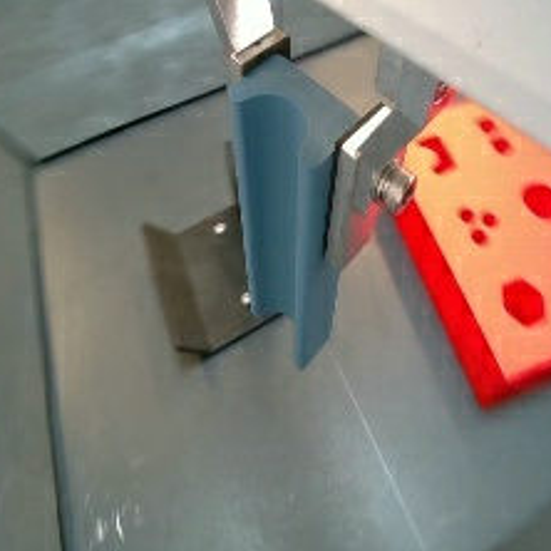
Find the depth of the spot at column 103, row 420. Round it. 0.34 metres
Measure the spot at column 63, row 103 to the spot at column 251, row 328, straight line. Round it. 0.34 metres
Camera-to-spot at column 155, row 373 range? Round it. 0.36 metres
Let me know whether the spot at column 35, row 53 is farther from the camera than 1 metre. no
